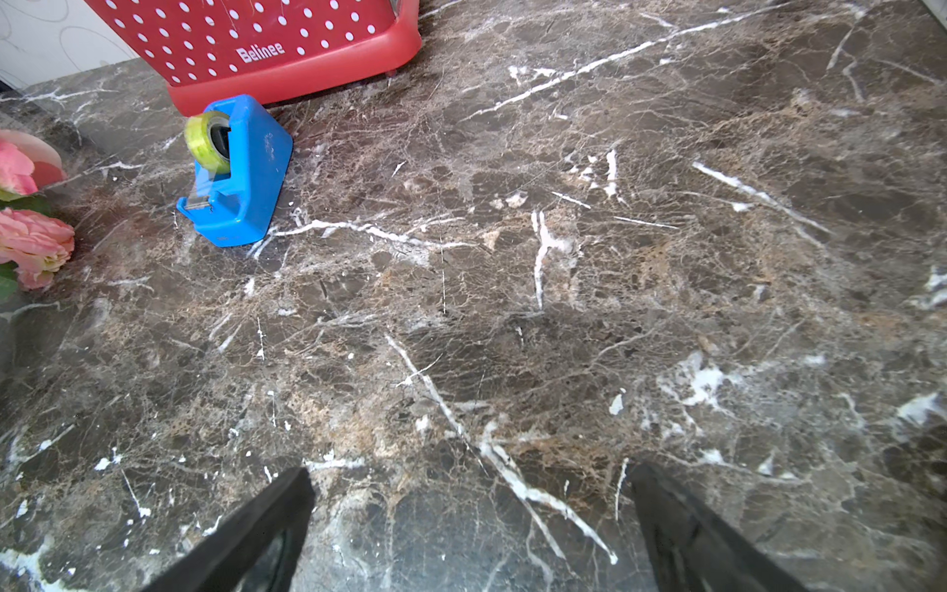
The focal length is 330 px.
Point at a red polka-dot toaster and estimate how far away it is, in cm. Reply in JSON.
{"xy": [267, 41], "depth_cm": 29.4}
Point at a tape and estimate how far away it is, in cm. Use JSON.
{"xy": [240, 169], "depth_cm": 27.3}
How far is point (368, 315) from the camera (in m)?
0.24
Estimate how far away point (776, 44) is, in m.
0.26
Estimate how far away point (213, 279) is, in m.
0.28
